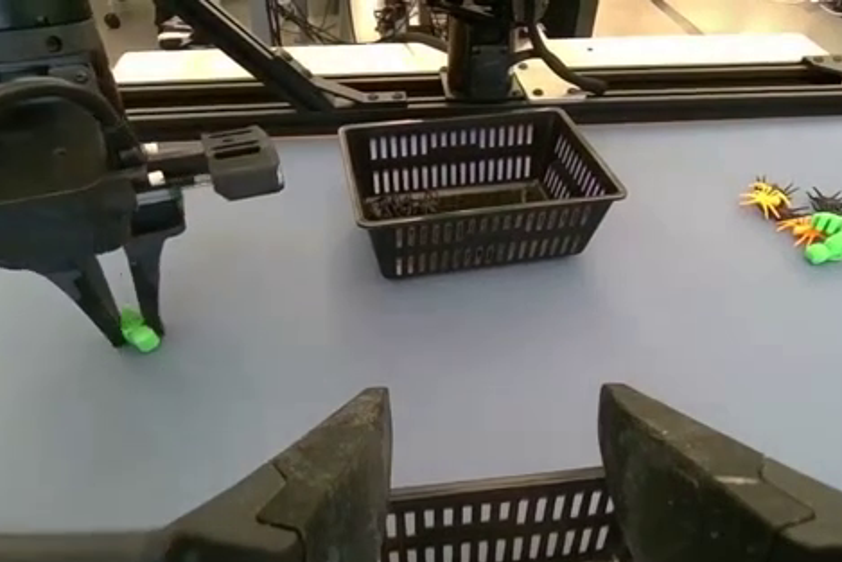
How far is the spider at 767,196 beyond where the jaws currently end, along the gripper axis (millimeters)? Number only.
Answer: 326
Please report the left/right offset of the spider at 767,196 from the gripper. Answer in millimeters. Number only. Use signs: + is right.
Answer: +225
